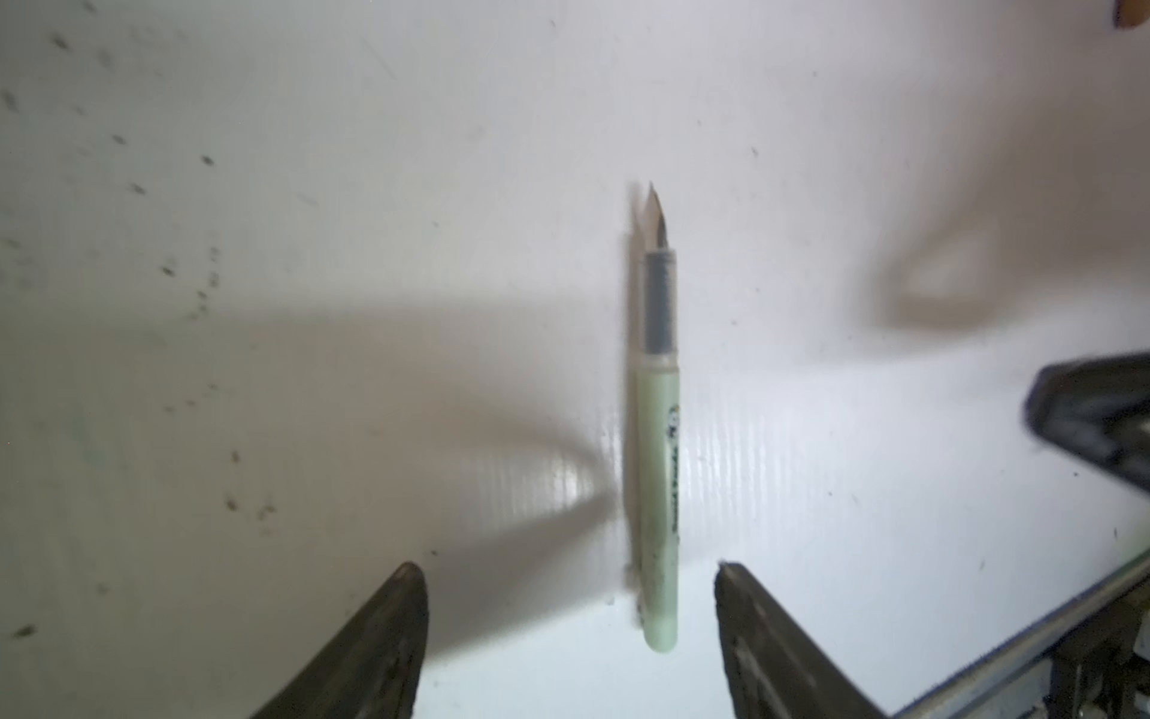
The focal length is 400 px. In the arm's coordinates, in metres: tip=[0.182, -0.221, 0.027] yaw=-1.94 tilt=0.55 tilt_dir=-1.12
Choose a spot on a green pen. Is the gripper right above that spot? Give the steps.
Green pen: pixel (656, 436)
Going straight down, the gripper lands at: (543, 548)
Offset right in the picture ≈ 0.033 m
Offset up in the picture ≈ 0.028 m
Picture right, in the arm's axes = (cos(yaw), sin(yaw)) = (cos(-1.94), sin(-1.94)) = (-0.361, -0.933)
Picture up, in the arm's axes = (-sin(yaw), cos(yaw)) = (0.933, -0.361)
Move = offset right × picture right + offset up × picture up = 0.033 × (-0.361, -0.933) + 0.028 × (0.933, -0.361) = (0.014, -0.041) m
Goal = tip + move = (0.182, -0.221) + (0.014, -0.041) = (0.196, -0.262) m
Length of the move = √(0.014² + (-0.041)²) = 0.043 m
Lined up (within 0.02 m)? 0.043 ≥ 0.02, so no
